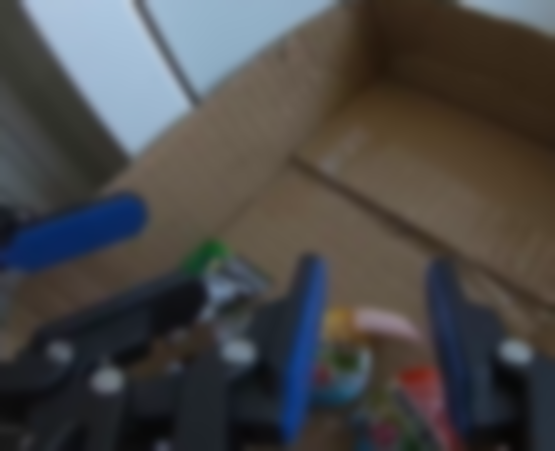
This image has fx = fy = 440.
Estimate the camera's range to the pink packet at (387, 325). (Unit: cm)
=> 16.3 cm, roughly.
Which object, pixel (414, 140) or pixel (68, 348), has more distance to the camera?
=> Pixel (414, 140) lies farther out.
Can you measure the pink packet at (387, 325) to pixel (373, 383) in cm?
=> Around 2.4 cm.
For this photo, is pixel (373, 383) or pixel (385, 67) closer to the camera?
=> Pixel (373, 383) is nearer.
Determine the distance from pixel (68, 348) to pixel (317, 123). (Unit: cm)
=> About 17.9 cm.
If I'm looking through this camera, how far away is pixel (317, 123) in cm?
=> Looks like 23.5 cm.
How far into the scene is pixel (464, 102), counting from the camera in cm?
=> The camera is 20.8 cm from pixel (464, 102).
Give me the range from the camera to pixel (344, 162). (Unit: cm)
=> Estimated at 21.9 cm.
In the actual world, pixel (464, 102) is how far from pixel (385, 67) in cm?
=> That's roughly 5.5 cm.
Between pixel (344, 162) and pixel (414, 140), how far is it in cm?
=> approx 3.8 cm
